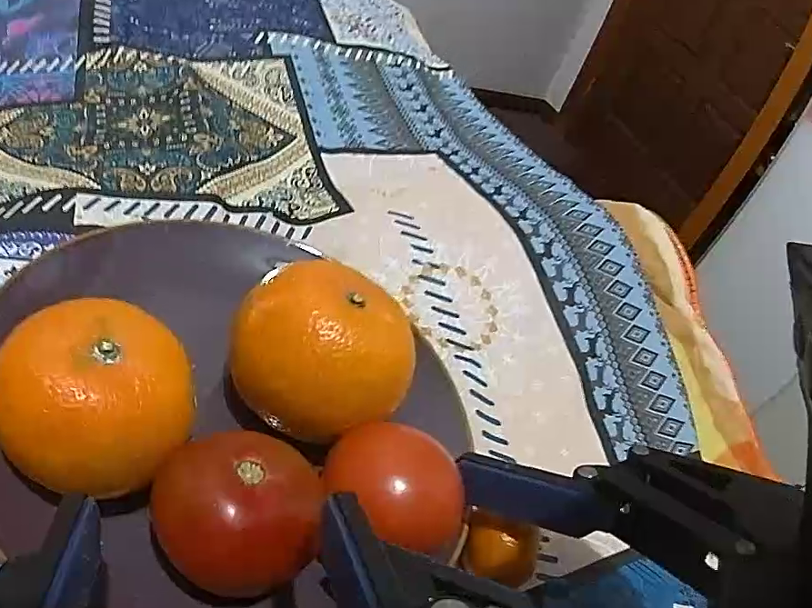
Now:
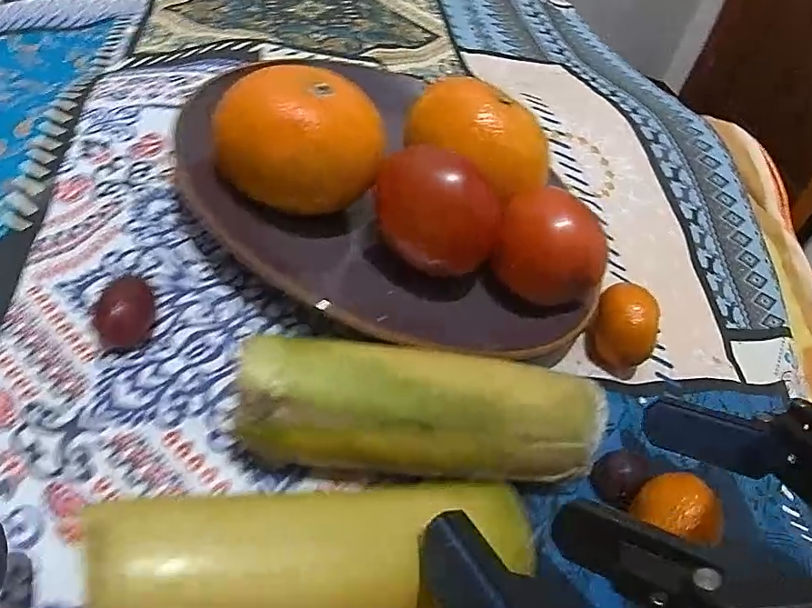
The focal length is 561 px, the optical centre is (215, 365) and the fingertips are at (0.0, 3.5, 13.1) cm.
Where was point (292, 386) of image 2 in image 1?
out of view
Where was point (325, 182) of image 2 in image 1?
[116, 473]
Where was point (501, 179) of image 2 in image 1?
[339, 416]
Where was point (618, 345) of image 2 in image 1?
[494, 572]
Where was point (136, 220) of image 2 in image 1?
out of view
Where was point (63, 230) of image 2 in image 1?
out of view
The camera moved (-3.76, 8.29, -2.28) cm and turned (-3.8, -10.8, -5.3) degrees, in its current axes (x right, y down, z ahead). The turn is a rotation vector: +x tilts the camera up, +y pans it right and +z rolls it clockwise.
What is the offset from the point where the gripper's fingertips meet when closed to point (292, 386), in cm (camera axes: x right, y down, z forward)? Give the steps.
In image 1: out of view, so can't triangulate
Depth by eye ≈ 13.3 cm
Right of the camera = (x − centre x) × depth ÷ focal length = (292 − 215) × 13.3 ÷ 561 = 1.8 cm
Down from the camera = (y − centre y) × depth ÷ focal length = (386 − 365) × 13.3 ÷ 561 = 0.5 cm
Offset = (right, down, depth) − fingertips = (1.8, 0.5, 13.3) − (0.0, 3.5, 13.1) = (1.8, -3.0, 0.2) cm
Between the fingers? no
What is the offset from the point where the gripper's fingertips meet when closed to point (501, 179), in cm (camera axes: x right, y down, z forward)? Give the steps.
In image 1: (339, 416)
Lens distortion: too large to triangulate
Depth by eye ≈ 19.1 cm
Right of the camera ≈ 11.2 cm
Down from the camera ≈ -7.3 cm
Offset = (right, down, depth) − fingertips = (11.2, -7.3, 19.1) − (0.0, 3.5, 13.1) = (11.2, -10.8, 6.0) cm
Between the fingers? no
